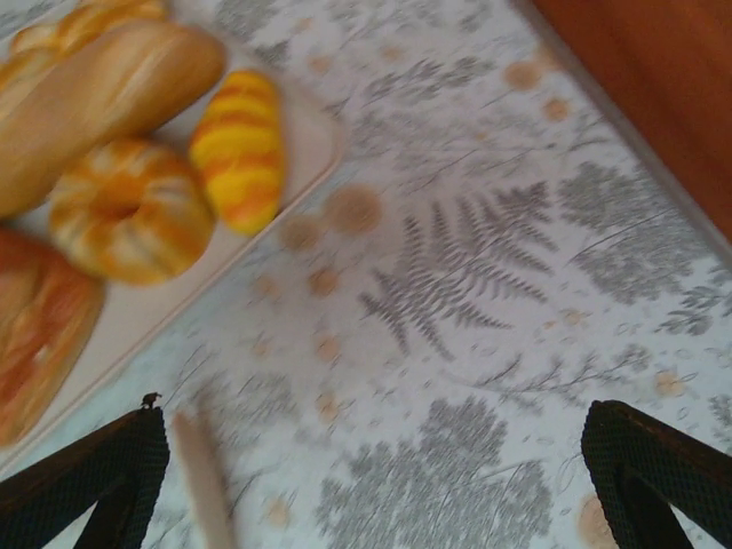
**Which is further off, the spot at (253, 62) or the spot at (55, 236)?**
the spot at (253, 62)

**Give me the range from the camera to the spot at (663, 431). In inches, please.**
about 2.9 inches

**Now find how far the spot at (419, 460) is from the spot at (421, 275). In inches, please.**
about 4.4 inches

**Which object, the spot at (419, 460) or the spot at (406, 206), has more distance to the camera?**
the spot at (406, 206)

**So how far away from us is the spot at (28, 374) in this picture? In inches, please.**
about 9.6 inches

